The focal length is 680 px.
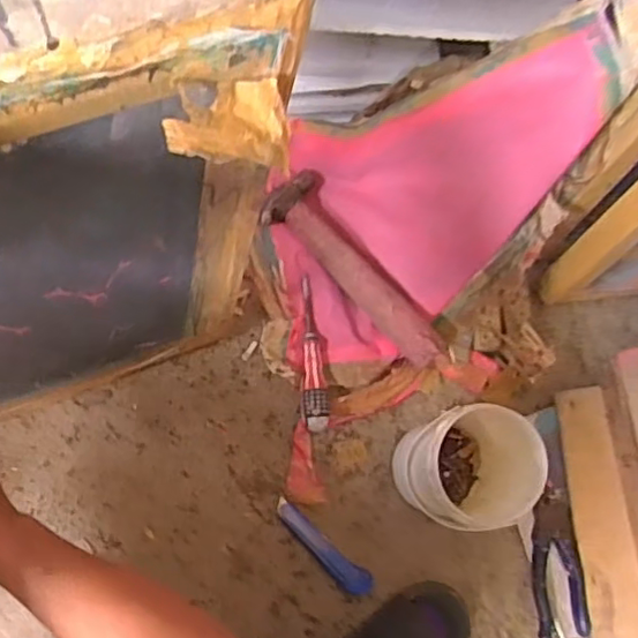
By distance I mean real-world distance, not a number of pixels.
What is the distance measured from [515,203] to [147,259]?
415 mm

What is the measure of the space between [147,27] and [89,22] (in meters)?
0.027

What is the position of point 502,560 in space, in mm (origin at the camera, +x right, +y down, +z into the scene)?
(208, 285, 798)

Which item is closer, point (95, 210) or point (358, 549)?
point (95, 210)

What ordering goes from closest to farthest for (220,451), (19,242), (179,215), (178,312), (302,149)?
(19,242) < (179,215) < (178,312) < (220,451) < (302,149)

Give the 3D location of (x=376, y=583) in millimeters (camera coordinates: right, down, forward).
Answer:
(67, 321, 795)

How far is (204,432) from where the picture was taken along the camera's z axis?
0.741 metres

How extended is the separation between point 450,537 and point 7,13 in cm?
67.8

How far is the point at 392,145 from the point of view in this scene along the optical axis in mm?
813

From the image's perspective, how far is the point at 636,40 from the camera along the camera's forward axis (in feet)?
2.318

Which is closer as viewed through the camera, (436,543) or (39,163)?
(39,163)

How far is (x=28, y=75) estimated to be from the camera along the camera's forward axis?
12.86 inches

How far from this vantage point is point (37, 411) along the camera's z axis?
691 mm

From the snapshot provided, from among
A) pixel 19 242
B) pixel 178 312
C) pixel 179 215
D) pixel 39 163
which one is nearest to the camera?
pixel 39 163

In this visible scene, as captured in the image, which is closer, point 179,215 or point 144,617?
point 144,617

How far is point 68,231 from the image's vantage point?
44.3 cm

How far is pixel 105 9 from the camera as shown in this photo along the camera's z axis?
335 millimetres

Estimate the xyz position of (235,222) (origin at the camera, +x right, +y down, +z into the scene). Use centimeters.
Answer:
(-6.8, -6.9, 54.0)

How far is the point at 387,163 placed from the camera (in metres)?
0.822

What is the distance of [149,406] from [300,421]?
0.559ft

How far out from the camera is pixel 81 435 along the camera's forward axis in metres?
0.699

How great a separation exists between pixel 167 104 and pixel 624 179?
1.750ft

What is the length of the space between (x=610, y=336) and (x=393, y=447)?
0.307 metres
